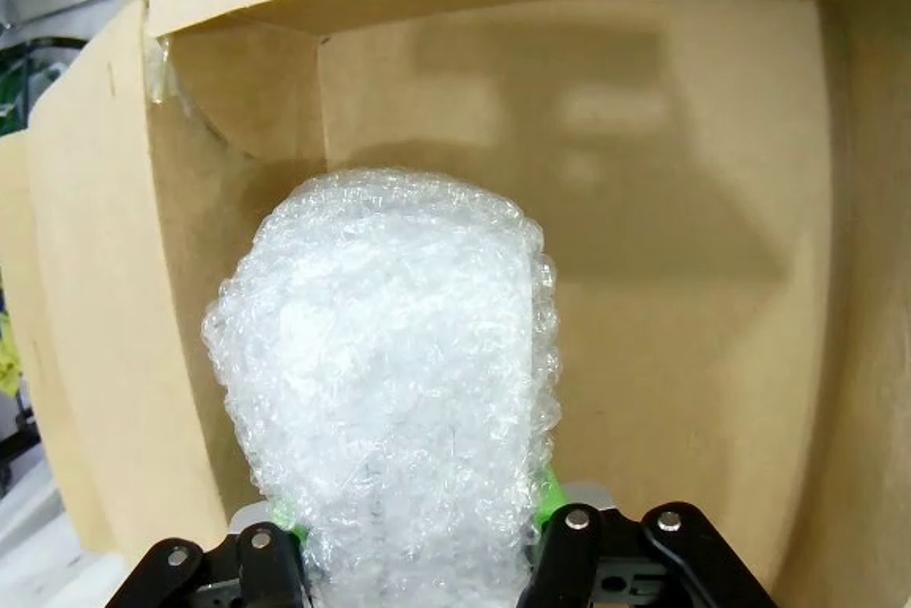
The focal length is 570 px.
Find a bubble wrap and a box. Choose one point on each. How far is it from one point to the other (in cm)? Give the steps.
Bubble wrap: pixel (381, 328), depth ≈ 9.8 cm
Box: pixel (678, 79), depth ≈ 16.1 cm
Offset in the image plane ≈ 11.7 cm
Depth offset = 16.1 - 9.8 = 6.3 cm
Straight-line distance = √(offset in the image plane² + depth offset²) = √(11.7² + 6.3²) = 13.3 cm
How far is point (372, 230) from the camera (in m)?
0.103
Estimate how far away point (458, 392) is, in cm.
10.1
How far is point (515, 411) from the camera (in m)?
0.103
